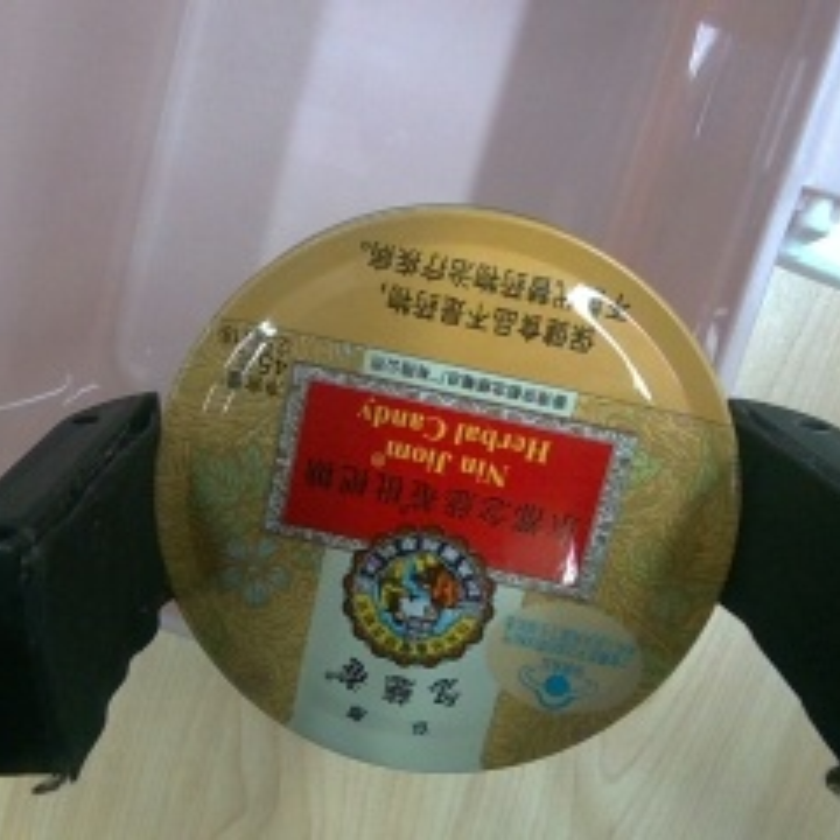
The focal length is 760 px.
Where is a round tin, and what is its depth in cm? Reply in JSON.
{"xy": [446, 467], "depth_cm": 8.6}
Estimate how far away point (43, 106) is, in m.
0.190
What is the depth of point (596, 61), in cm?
22.3
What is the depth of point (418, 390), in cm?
8.5
